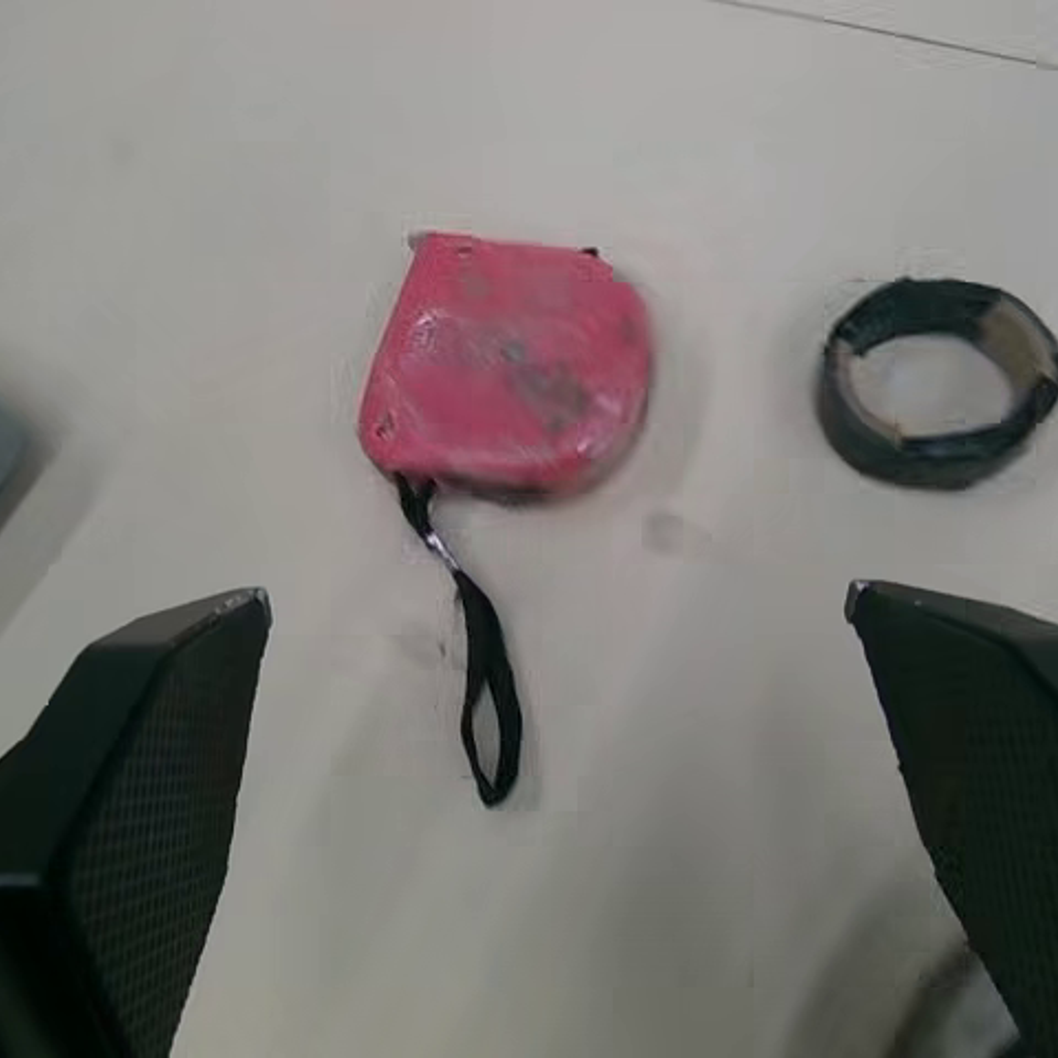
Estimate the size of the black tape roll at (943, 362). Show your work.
Real size ≈ 4.3 cm
Endpoints: (919, 486), (960, 281)
Size in the image = √((960 - 919)² + (486 - 281)²) = 209 px
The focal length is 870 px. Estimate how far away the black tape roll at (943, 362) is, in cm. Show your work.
Distance from the camera = focal length · real size / size in the image = 870 · 4.3 / 209 = 17.9 cm
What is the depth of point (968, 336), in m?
0.182
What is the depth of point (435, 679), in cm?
18.2
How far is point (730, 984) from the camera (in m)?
0.145
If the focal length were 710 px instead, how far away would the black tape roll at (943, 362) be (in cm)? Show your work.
Distance from the camera = focal length · real size / size in the image = 710 · 4.3 / 209 = 14.6 cm
